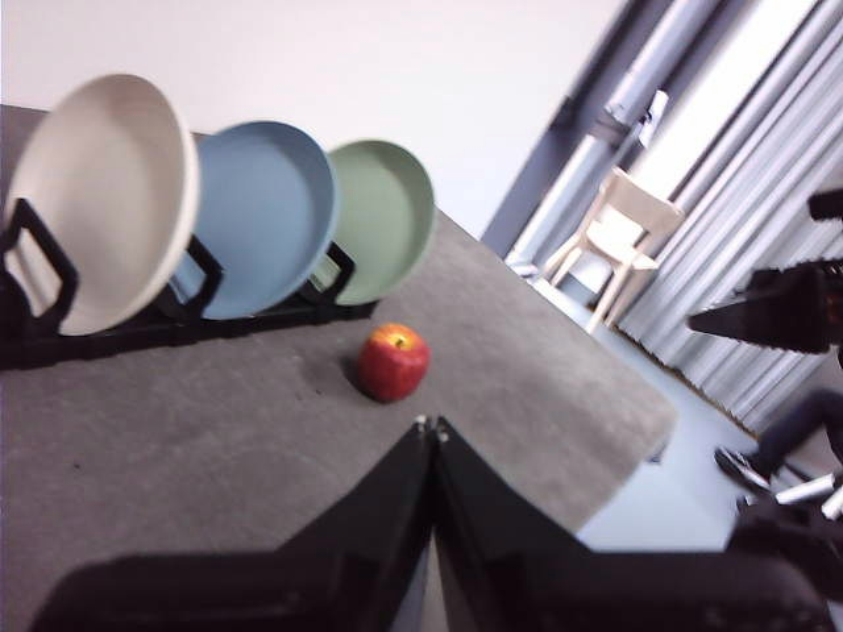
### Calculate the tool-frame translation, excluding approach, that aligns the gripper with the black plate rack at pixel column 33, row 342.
Left by 0.286 metres and down by 0.097 metres.

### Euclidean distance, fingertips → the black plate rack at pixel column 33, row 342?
Approx. 0.415 metres.

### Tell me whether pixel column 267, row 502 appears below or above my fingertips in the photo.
Below.

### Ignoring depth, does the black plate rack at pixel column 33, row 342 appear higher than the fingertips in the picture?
Yes.

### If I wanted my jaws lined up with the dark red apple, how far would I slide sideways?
Left by 0.036 metres.

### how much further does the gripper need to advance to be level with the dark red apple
Approx. 0.404 metres.

